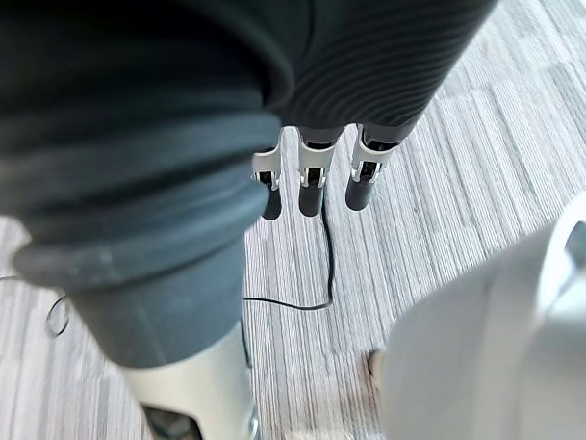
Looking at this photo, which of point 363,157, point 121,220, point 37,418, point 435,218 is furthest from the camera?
point 37,418

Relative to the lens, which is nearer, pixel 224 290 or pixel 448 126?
pixel 224 290

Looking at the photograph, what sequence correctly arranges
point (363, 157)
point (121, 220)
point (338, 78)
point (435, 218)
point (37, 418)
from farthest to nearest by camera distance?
point (37, 418), point (435, 218), point (363, 157), point (338, 78), point (121, 220)

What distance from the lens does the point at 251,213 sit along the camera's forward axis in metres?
0.064

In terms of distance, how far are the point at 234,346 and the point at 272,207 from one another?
10.2cm

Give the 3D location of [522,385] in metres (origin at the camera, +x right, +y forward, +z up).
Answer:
(0.113, 0.139, -0.081)

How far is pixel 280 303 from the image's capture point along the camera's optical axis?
1.908 feet

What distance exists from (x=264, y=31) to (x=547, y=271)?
0.174 m

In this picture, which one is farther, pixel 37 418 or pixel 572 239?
pixel 37 418

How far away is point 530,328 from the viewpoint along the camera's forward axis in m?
0.142

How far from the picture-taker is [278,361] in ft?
1.808

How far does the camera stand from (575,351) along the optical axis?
0.125 meters

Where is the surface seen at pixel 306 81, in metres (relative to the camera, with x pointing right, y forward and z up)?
(0.003, 0.066, 0.031)

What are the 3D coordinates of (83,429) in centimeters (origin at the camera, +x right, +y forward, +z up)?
(-49.0, 64.0, -49.1)

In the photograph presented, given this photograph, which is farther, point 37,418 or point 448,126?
point 37,418

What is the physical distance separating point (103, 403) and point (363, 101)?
0.856 meters

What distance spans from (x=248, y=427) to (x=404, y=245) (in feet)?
1.695

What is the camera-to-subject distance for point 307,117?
0.085 metres

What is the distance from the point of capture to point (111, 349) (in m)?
0.055

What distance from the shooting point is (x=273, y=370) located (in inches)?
21.62

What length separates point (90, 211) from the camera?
0.147 ft

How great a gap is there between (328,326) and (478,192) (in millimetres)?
366

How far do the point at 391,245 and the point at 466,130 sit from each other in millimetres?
265
